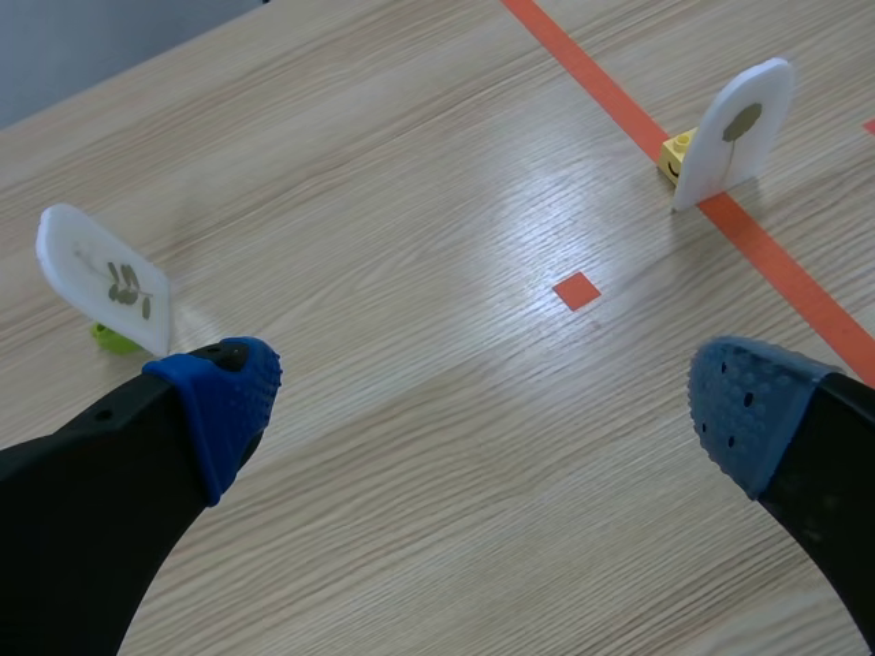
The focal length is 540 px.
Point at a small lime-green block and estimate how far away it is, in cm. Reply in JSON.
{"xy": [123, 345], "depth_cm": 34.6}
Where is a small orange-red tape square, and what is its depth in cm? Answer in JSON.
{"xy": [576, 290], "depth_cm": 31.5}
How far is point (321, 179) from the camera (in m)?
0.380
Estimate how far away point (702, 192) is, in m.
0.314
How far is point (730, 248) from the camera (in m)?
0.308
